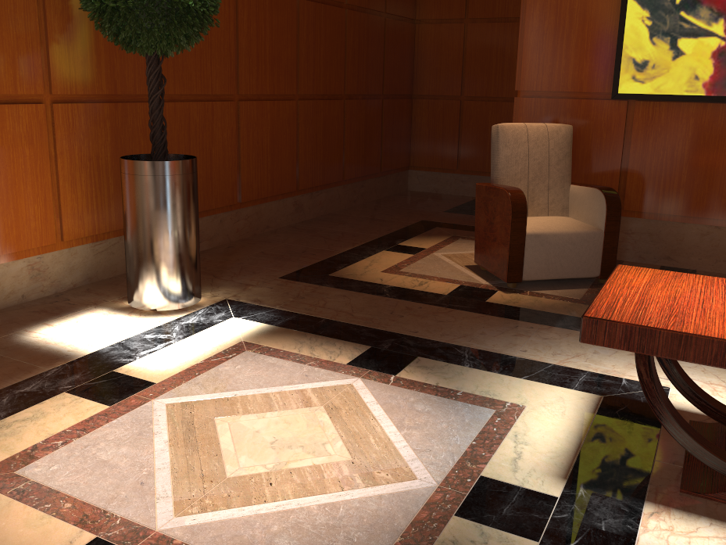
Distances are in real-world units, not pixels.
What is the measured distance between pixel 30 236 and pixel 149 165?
2.63ft

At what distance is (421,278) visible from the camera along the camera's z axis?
4.38m

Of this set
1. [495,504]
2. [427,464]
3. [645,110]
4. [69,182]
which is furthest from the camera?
[645,110]

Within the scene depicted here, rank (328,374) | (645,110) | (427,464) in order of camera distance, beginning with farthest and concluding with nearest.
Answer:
(645,110), (328,374), (427,464)

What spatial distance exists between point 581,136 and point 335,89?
2341mm

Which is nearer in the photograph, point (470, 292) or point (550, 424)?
point (550, 424)

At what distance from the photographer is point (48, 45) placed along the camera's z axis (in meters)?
3.59

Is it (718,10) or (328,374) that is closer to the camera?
(328,374)

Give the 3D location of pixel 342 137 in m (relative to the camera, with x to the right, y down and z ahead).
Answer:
(-0.19, -1.27, 6.44)

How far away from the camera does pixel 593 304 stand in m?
2.15

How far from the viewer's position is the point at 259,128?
5.29m

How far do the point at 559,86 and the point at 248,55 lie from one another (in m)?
2.26

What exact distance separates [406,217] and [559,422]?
13.1 feet

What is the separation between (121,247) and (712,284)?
331 centimetres

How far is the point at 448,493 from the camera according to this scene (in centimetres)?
209

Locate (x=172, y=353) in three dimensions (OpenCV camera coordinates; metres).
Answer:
(-0.85, 0.36, 3.10)

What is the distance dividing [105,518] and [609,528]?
55.0 inches

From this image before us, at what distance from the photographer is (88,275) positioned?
4098 mm

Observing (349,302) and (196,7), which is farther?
(349,302)

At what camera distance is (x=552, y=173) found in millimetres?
4502

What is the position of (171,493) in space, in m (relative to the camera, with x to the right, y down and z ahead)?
(-0.56, 0.65, 2.06)

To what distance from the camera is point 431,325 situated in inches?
139

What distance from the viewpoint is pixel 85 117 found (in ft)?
12.7
